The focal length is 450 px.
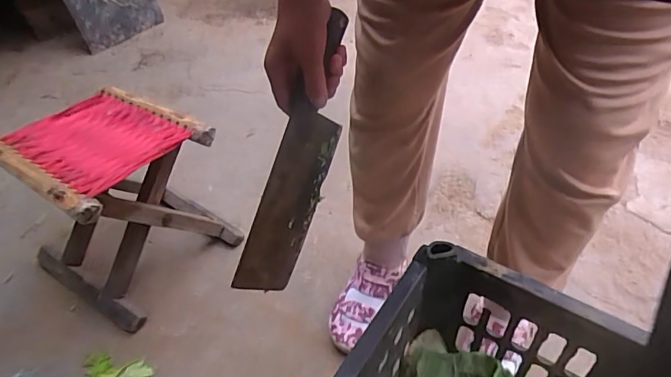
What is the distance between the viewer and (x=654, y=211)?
1.03 meters

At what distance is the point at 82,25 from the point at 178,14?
0.38 meters

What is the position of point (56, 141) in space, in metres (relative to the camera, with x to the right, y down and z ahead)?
(-0.484, -0.082, 0.781)

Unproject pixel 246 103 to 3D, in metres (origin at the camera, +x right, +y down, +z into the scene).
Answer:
(-0.266, -0.255, 1.343)

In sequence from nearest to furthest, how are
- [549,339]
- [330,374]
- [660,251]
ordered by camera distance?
1. [549,339]
2. [330,374]
3. [660,251]

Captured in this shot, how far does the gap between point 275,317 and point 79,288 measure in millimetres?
399

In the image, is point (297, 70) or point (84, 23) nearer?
point (297, 70)

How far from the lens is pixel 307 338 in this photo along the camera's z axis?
811 millimetres

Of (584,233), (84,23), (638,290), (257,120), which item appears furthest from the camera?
(84,23)

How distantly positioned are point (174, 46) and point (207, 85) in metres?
0.46

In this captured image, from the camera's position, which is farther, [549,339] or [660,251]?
[660,251]

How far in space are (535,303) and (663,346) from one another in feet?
0.46

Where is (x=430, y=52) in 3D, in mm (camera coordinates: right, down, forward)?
(115, -166, 548)

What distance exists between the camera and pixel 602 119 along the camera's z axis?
1.499 feet

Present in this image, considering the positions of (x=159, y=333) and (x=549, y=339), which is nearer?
(x=549, y=339)

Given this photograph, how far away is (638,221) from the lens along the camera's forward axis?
1.01 meters

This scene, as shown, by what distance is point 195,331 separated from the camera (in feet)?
2.72

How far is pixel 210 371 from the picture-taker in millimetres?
772

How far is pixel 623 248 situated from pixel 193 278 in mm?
887

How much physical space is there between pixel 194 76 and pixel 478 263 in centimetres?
133.3

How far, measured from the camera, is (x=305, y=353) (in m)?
0.79

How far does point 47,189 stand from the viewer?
2.167 feet

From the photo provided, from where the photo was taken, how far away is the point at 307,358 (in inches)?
30.95
